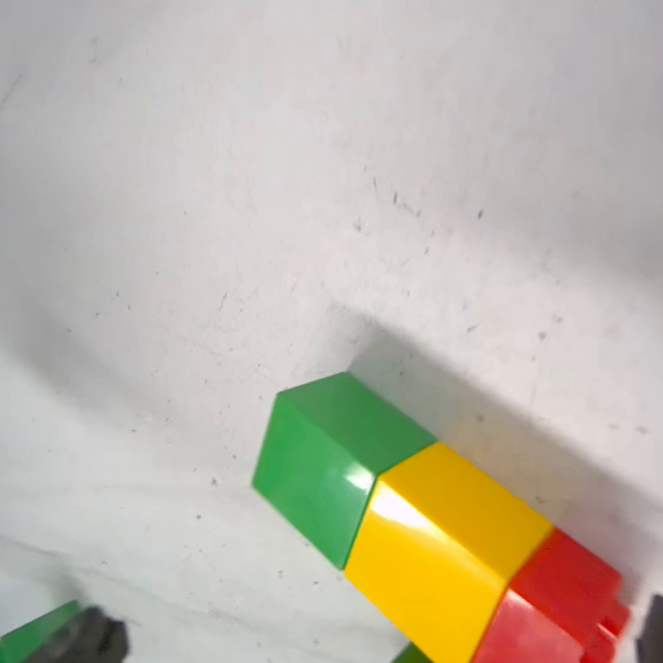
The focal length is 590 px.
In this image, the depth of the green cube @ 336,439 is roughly 15.4 centimetres.
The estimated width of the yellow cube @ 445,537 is 3.7 centimetres.
